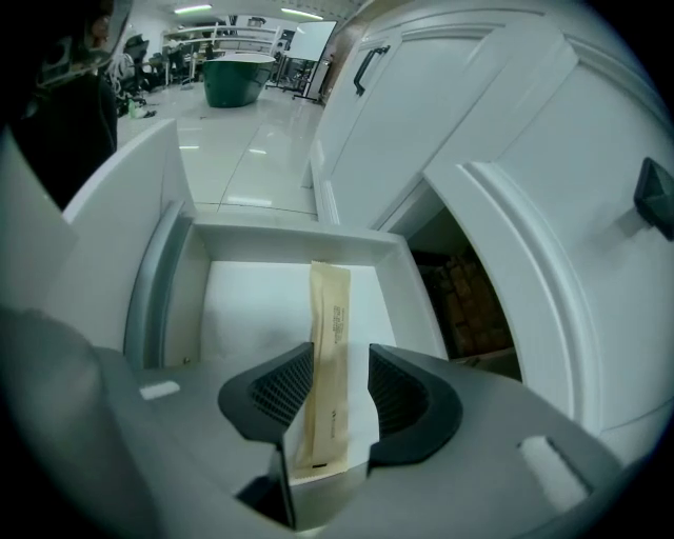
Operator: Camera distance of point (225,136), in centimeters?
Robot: approx. 75.0 cm
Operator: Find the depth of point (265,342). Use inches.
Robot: approx. 5.3 in
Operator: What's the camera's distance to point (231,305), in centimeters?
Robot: approx. 13.6 cm
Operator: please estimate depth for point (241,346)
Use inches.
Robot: approx. 4.9 in
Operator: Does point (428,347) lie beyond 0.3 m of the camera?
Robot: no
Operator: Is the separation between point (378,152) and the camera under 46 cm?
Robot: yes
